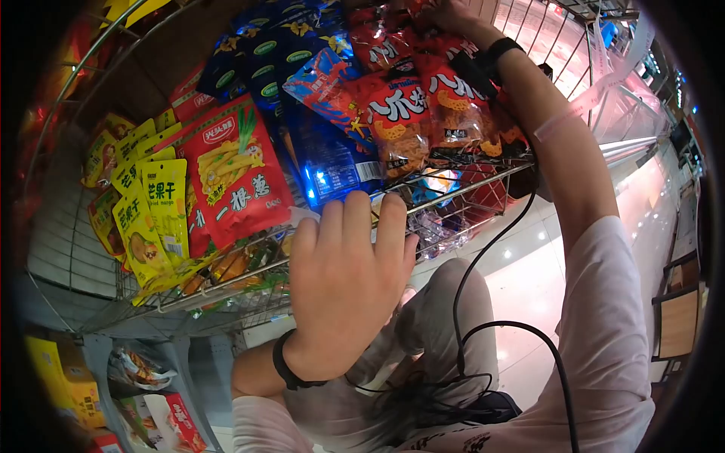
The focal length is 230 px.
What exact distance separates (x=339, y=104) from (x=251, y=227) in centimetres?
20.9

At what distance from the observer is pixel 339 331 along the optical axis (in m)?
0.162

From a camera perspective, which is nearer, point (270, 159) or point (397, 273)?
point (397, 273)

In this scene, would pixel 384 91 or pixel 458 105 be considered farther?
pixel 384 91

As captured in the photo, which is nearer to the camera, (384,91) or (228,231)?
(384,91)

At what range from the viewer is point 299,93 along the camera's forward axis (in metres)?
0.250

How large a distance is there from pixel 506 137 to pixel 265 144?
1.087 ft

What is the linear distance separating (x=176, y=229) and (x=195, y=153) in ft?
0.404

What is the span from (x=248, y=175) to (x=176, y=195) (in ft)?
0.415

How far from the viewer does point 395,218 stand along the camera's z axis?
0.548 feet

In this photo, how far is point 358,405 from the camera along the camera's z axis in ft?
1.307

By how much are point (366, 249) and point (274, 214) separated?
18.9 centimetres

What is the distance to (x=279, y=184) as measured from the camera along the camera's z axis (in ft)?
1.014

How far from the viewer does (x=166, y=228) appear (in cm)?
27.9

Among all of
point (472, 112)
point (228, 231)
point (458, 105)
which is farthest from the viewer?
point (228, 231)

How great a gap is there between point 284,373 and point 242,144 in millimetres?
303

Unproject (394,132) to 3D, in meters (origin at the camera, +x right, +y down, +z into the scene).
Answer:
(0.040, -0.113, 0.255)

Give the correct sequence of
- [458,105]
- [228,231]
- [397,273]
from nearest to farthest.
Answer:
[397,273] < [458,105] < [228,231]

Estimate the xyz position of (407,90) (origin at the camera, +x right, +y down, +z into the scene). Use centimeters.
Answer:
(5.9, -17.3, 25.0)

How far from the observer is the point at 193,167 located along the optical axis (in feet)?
0.918

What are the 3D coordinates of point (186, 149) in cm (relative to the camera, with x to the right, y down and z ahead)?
(-28.5, -13.0, 28.3)

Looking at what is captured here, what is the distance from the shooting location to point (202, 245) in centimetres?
29.8

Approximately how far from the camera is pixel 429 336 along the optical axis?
424 millimetres
